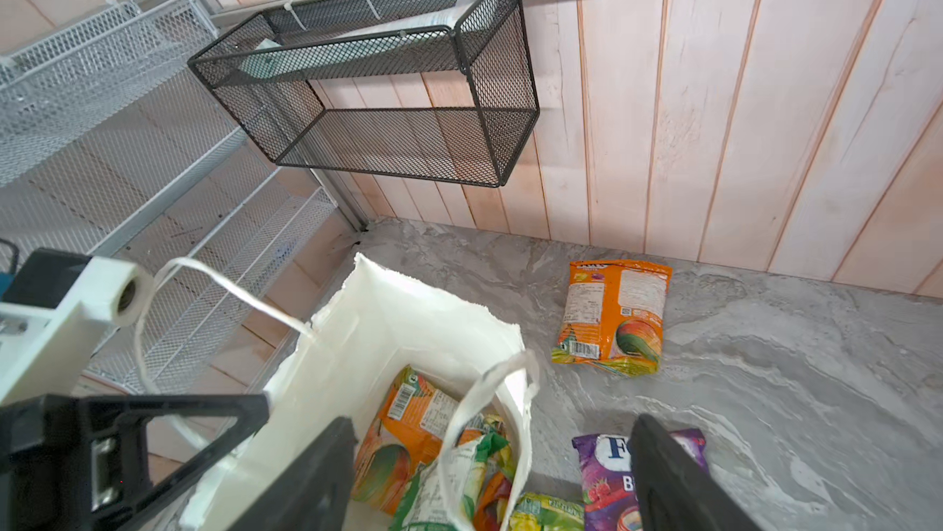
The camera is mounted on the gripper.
Operator: From the camera's view, which side of the orange-backed pouch @ [611, 335], right or left, is nearer to the gripper?
[A] right
[B] left
Robot: B
Operator: Turned upside down, would this picture show the orange-backed pouch @ [611, 335] on the gripper's left?
[A] yes
[B] no
Robot: A
